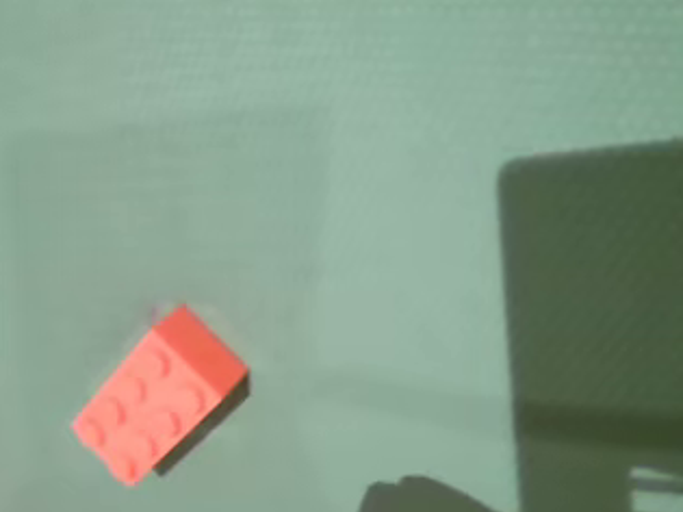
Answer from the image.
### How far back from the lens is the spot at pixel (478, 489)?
12.4 cm

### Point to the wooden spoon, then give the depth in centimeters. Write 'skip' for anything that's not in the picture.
skip

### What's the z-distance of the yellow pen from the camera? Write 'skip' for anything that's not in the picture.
skip

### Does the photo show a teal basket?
No

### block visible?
Yes

